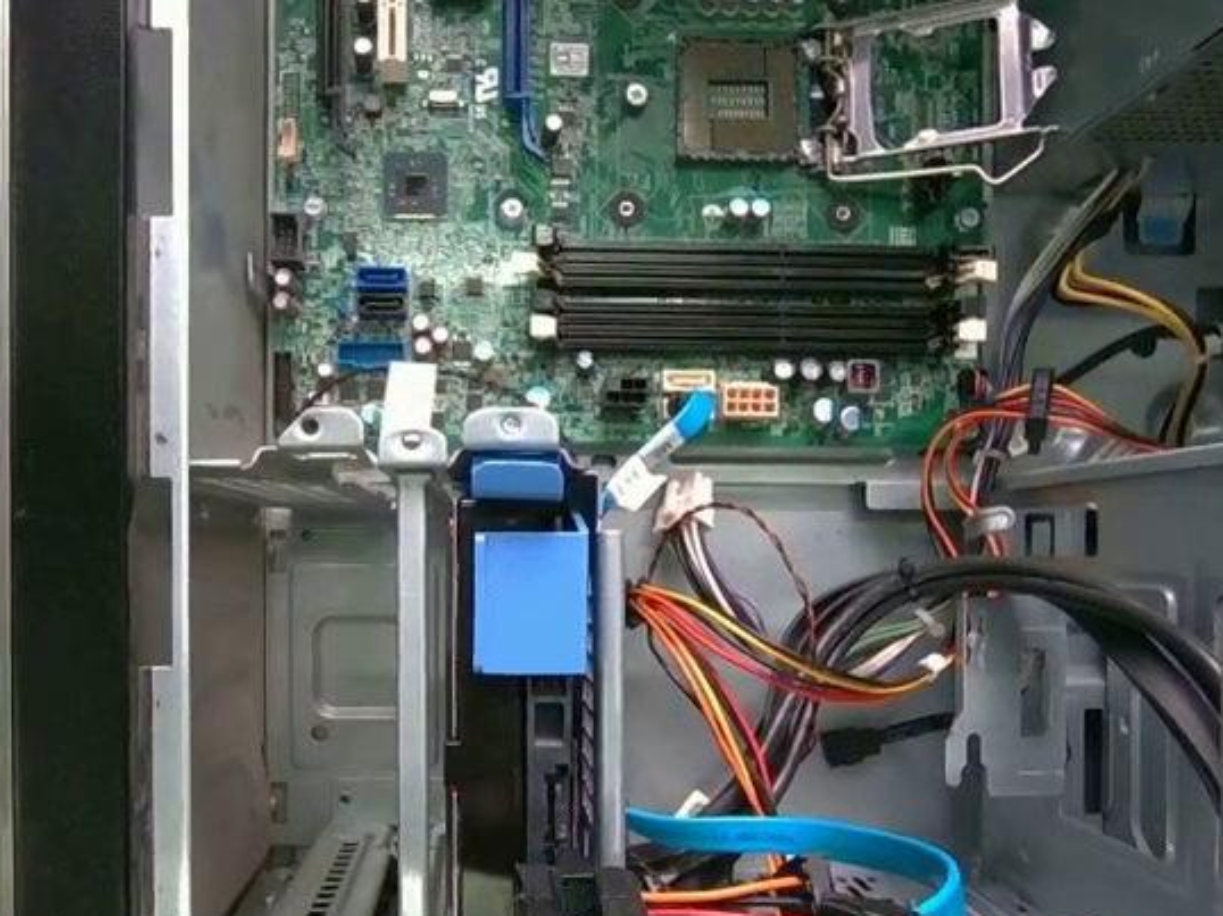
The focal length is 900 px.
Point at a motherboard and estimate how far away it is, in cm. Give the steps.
Position in the image: (569, 203)
Endpoints: (271, 225), (983, 225)
Span in the image = 983 − 271 = 712 px
True span ≈ 24.1 cm
Depth = focal length × true span ÷ span in the image = 900 × 24.1 ÷ 712 = 30.5 cm
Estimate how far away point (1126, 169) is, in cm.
29.5
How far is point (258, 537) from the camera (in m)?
0.302
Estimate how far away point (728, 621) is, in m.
0.256
